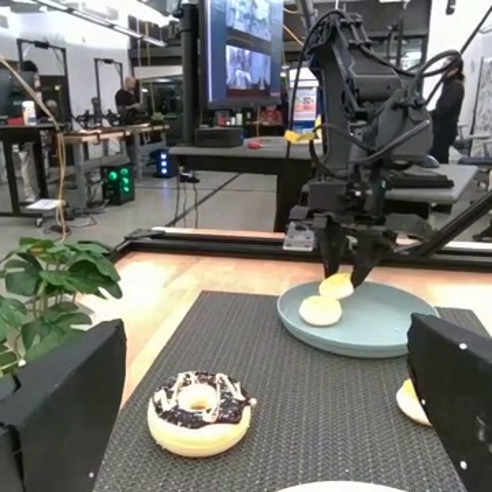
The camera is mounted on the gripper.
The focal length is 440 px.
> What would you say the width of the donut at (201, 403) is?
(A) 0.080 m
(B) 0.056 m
A
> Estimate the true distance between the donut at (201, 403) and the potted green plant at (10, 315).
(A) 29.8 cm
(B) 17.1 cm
B
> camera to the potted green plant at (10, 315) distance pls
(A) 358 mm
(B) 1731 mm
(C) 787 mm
A
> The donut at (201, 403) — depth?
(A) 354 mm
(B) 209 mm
A
